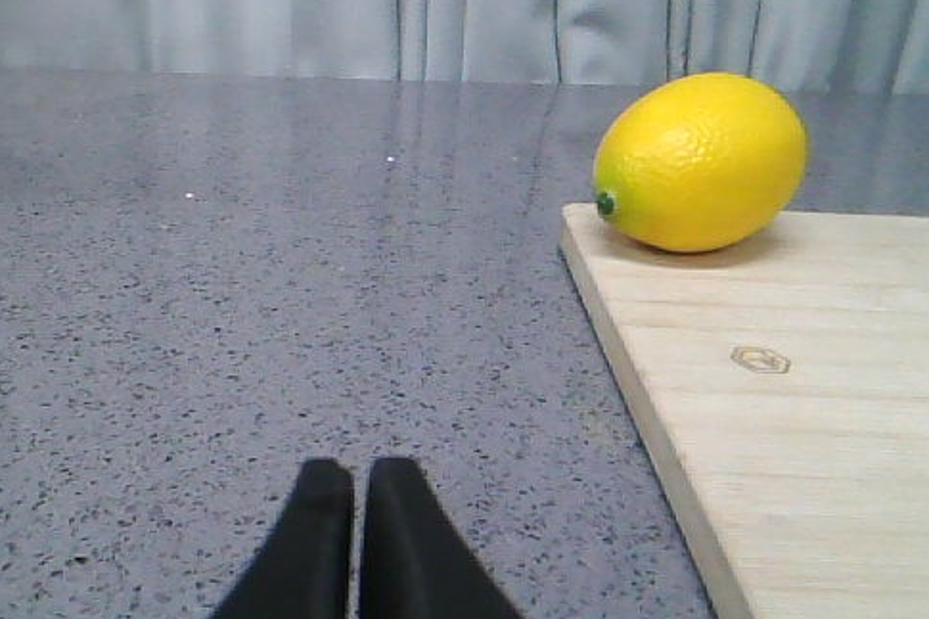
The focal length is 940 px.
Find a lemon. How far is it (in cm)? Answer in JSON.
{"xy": [702, 161], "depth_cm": 34.4}
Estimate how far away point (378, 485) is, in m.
0.10
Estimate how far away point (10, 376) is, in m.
0.32
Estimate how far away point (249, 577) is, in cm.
8.4
